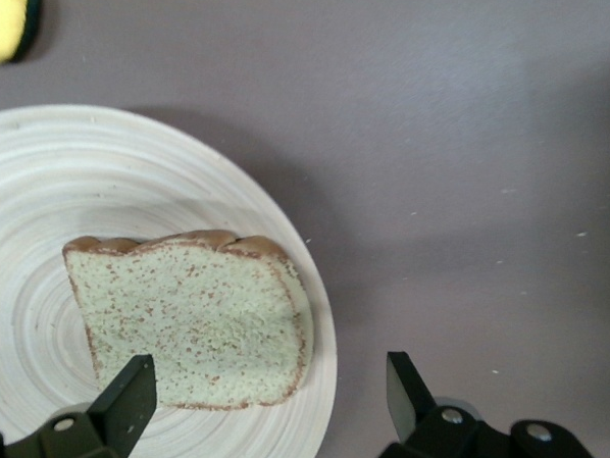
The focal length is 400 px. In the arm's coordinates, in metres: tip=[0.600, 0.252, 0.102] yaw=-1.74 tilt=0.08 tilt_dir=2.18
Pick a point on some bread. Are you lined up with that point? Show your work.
Bread: at (193, 322)
Going straight down, the gripper lands at: (283, 303)
Offset right in the image ≈ -0.055 m
Offset up in the image ≈ -0.016 m
Image right, in the arm's axes = (cos(yaw), sin(yaw)) = (cos(-1.74), sin(-1.74)) = (-0.168, -0.986)
Image up, in the arm's axes = (-sin(yaw), cos(yaw)) = (0.986, -0.168)
Move = offset right × image right + offset up × image up = -0.055 × (-0.168, -0.986) + (-0.016) × (0.986, -0.168) = (-0.007, 0.057) m
New position = tip + move = (0.600, 0.252) + (-0.007, 0.057) = (0.593, 0.309) m
Length of the move = √((-0.007)² + 0.057²) = 0.057 m
Lined up (within 0.02 m)? 0.057 ≥ 0.02, so no
